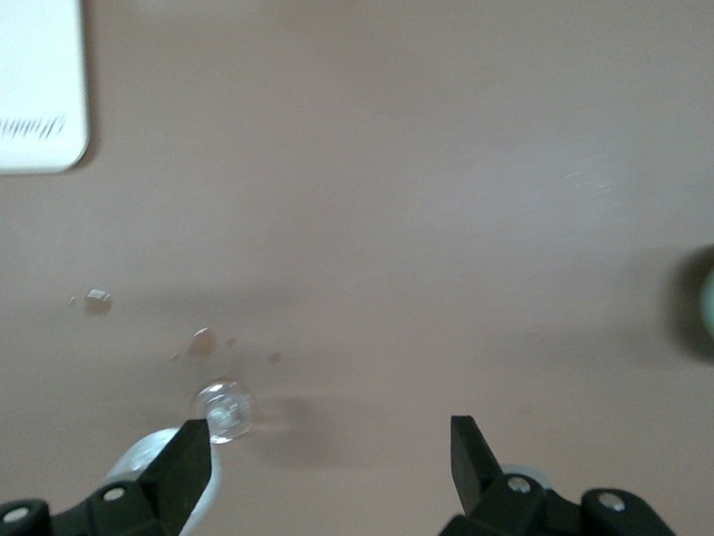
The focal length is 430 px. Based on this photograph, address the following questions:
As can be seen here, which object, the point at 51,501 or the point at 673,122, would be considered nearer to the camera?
the point at 673,122

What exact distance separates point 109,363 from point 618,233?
1.893 ft

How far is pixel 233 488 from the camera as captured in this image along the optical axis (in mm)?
488

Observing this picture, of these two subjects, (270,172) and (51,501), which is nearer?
(270,172)

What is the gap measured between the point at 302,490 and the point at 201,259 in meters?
0.28

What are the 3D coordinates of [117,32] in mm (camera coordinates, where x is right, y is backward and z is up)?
(-258, -456, 252)

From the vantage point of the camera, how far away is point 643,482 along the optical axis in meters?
0.48

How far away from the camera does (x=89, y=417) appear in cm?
48.5

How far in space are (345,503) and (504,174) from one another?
405 mm

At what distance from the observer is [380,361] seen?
0.47 meters

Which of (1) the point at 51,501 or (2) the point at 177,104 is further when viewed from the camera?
(1) the point at 51,501

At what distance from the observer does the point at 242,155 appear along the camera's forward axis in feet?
1.52

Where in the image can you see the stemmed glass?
(224, 408)

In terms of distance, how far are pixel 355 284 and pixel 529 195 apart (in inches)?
8.23

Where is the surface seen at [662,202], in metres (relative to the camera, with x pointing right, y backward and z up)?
(0.324, -0.458, 0.072)

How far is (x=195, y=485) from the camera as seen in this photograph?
0.14m

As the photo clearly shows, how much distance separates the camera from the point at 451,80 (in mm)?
454

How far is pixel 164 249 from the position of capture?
18.52 inches
